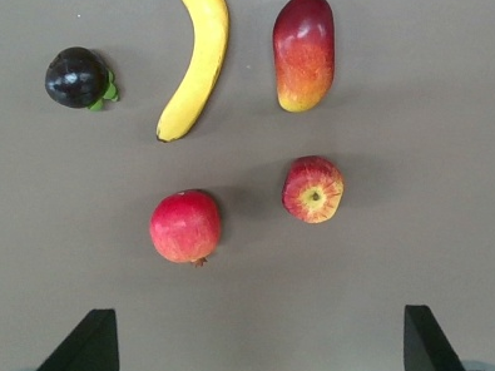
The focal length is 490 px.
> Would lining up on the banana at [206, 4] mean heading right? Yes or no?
No
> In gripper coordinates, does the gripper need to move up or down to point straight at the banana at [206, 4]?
Up
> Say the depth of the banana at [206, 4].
~48.5 cm
